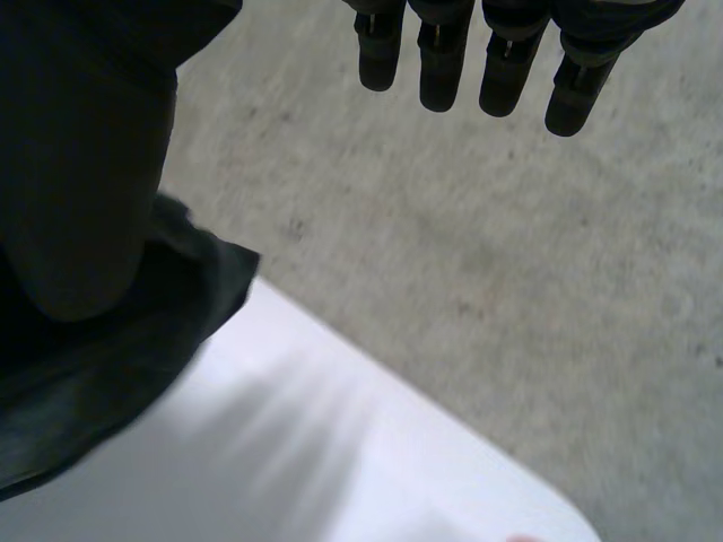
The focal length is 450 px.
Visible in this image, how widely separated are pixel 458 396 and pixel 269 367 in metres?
0.21

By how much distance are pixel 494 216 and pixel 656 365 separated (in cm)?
21.7

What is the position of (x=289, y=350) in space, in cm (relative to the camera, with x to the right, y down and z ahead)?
(-6.7, 8.2, 43.9)

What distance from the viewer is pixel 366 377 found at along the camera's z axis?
478 mm

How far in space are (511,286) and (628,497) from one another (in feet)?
0.84

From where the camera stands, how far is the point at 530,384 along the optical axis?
1.533ft

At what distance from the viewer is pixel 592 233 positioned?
0.43 meters

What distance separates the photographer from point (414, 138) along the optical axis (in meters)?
0.46

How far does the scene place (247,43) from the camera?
484 millimetres

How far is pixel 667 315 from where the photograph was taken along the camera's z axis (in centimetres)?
42.6

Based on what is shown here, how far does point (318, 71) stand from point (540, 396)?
418 millimetres

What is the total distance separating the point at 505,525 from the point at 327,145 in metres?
0.41

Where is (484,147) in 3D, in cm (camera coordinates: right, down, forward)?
(12.7, -12.0, 44.5)

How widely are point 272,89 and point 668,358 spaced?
491 millimetres

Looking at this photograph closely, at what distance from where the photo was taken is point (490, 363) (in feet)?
1.55

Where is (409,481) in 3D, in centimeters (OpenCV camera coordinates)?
(4.5, 18.7, 38.7)

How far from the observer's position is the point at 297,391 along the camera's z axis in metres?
0.40

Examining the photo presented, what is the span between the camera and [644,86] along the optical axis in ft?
1.33
